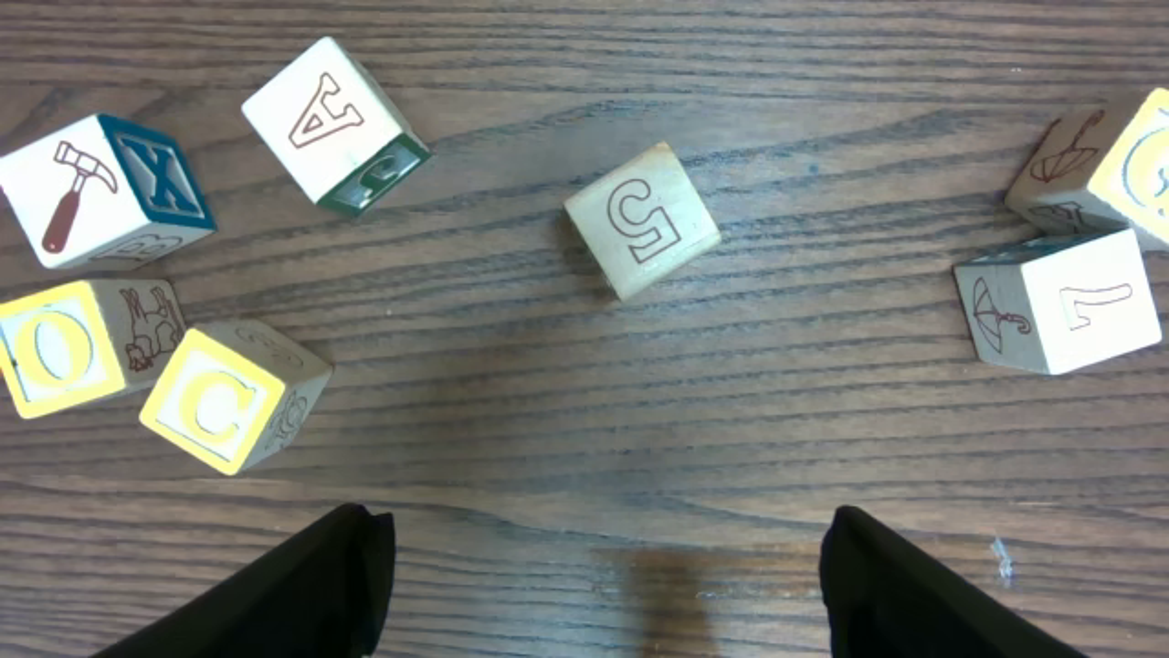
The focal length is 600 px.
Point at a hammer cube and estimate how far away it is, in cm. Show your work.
Pixel: (99, 185)
Edge pixels: (71, 126), (137, 265)
Size in pixels = √((137 − 71)² + (265 − 126)²) = 154 px
Actual size ≈ 3.9 cm
Depth = focal length × actual size / size in pixels = 600 × 3.9 / 154 = 15.2 cm
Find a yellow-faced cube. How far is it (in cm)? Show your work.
Pixel: (242, 384)
Edge pixels: (197, 456), (273, 331)
Size in pixels = √((273 − 197)² + (456 − 331)²) = 146 px
Actual size ≈ 3.9 cm
Depth = focal length × actual size / size in pixels = 600 × 3.9 / 146 = 16.0 cm
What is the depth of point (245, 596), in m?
0.064
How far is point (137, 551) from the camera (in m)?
0.188
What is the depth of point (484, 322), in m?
0.180
